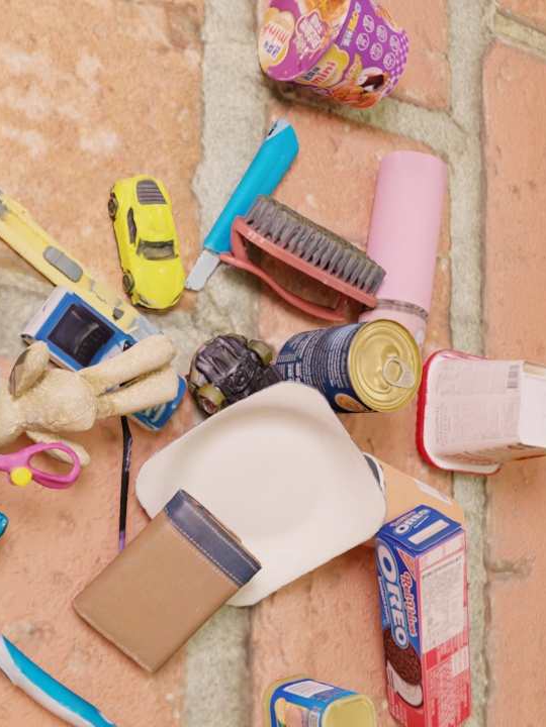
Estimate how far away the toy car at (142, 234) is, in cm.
72.2
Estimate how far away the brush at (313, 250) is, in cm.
78.5
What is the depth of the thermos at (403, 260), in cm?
86.4
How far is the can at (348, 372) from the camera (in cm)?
77.6
